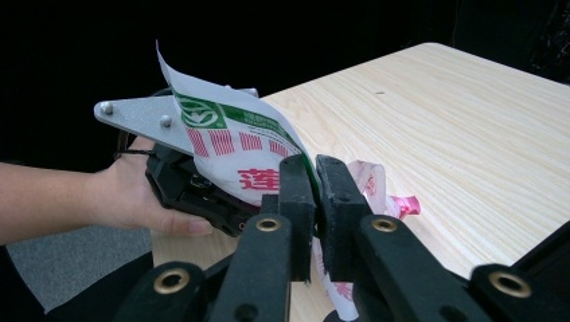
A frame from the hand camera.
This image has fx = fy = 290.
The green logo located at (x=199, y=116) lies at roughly 11.0 centimeters from the camera.
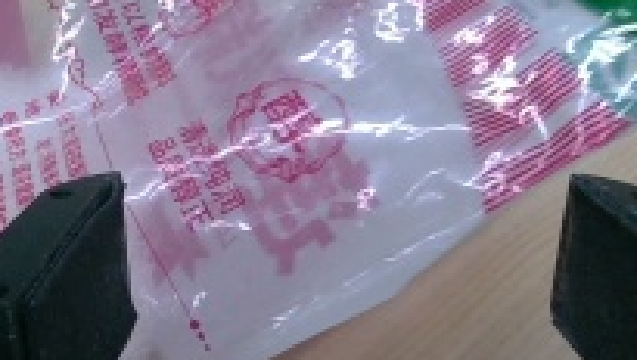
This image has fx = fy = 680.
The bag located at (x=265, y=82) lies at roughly 12.1 centimeters from the camera.
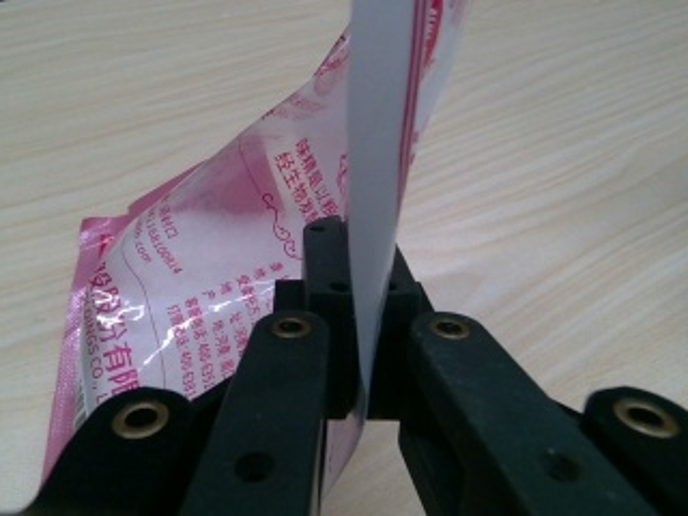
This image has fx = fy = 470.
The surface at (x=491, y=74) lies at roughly 31.4 centimeters from the camera.
